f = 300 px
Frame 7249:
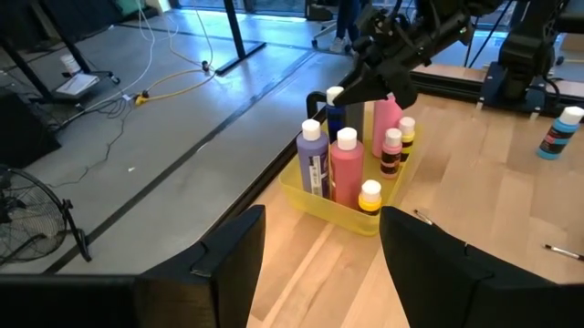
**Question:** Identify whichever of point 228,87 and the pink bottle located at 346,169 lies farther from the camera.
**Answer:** Point 228,87.

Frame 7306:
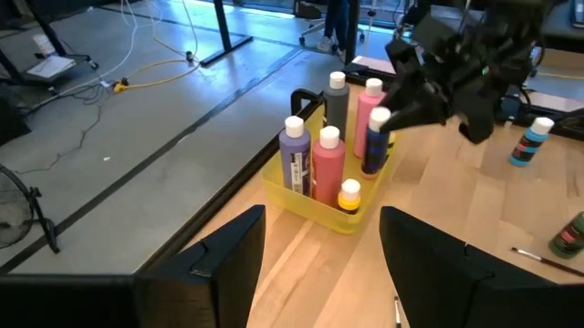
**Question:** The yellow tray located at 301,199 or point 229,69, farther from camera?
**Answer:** Point 229,69.

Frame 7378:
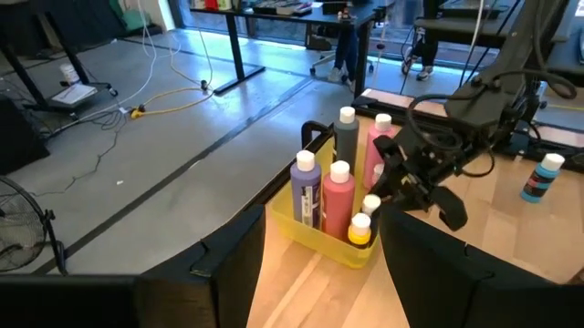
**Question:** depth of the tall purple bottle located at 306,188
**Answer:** 0.46 m.

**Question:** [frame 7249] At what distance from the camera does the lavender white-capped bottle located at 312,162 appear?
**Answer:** 0.46 m.

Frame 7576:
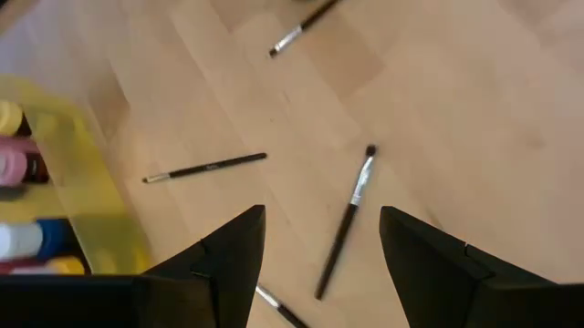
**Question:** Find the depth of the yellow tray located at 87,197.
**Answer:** 0.28 m.

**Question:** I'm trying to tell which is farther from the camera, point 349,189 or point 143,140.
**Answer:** Point 143,140.

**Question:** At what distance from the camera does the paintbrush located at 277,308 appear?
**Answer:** 0.25 m.

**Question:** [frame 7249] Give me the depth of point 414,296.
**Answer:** 0.08 m.

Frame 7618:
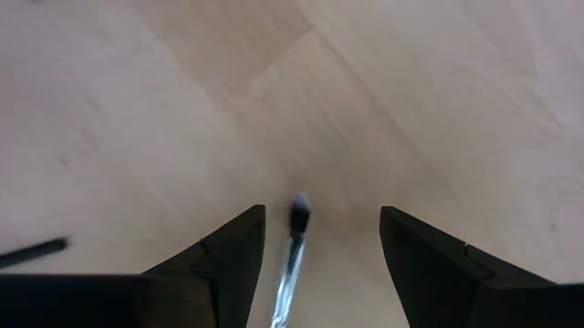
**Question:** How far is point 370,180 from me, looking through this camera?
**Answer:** 0.11 m.

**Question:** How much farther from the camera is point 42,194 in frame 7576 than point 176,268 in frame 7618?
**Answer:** 0.29 m.

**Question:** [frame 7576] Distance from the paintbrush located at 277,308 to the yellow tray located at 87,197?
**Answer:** 0.21 m.

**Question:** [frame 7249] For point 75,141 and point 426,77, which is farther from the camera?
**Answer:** Point 75,141.

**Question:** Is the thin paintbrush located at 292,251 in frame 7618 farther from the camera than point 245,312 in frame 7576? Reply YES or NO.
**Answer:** YES.

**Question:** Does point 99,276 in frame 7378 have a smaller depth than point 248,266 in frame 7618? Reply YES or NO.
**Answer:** YES.

